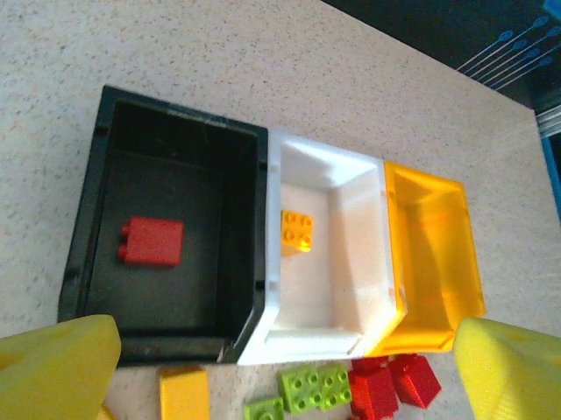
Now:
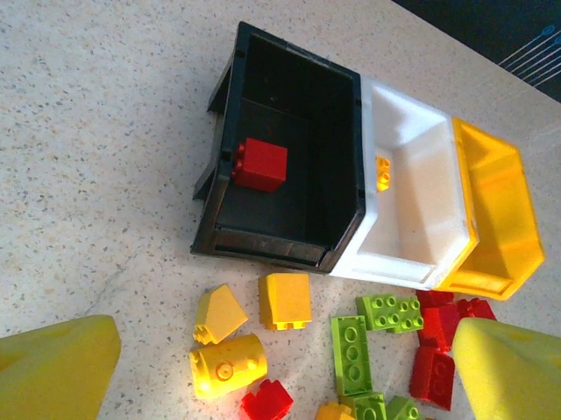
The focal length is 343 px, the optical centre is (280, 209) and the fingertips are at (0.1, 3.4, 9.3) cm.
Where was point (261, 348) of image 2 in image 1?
out of view
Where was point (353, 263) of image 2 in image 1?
[262, 351]
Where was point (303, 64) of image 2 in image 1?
[195, 125]
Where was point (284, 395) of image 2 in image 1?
out of view
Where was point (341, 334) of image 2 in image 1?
out of view
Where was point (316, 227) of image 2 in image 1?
[222, 308]
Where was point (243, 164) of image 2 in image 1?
[126, 249]
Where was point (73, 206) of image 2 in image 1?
out of view
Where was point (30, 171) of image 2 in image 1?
out of view
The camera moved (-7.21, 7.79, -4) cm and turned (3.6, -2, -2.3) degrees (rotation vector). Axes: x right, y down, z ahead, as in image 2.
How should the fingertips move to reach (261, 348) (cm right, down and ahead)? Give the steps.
Same point in image 1: out of view, so can't triangulate
Depth by eye ≈ 24.8 cm
Right of the camera ≈ -1.4 cm
Down from the camera ≈ 10.2 cm
Offset = (right, down, depth) − fingertips = (-1.4, 10.2, 24.8) − (0.1, 3.4, 9.3) = (-1.5, 6.8, 15.5) cm
Between the fingers? no
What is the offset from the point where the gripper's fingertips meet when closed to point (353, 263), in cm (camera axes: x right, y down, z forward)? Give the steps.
Same point in image 1: (262, 351)
Lens distortion: small
Corrected for the turn = (262, 351) rotated by (-3.6, 2, 2.3) degrees = (267, 376)
Disparity in y = 376 − 263 = 113 px
Pixels from centre = 376 − 209 = 167 px
Depth = (focal length × move down − pixels from centre × move ahead) / disparity = (343 × 7.79 − 167 × (-4)) / 113 = (2671.97 − (-668)) / 113 = 3339.97 / 113 = 29.6 cm
Right of the camera = (x − centre x) × depth / focal length = (353 − 280) × 29.6 / 343 = 6.3 cm
Down from the camera = (y − centre y) × depth / focal length = (263 − 209) × 29.6 / 343 = 4.7 cm
Offset = (right, down, depth) − fingertips = (6.3, 4.7, 29.6) − (0.1, 3.4, 9.3) = (6.2, 1.3, 20.3) cm
Between the fingers? no
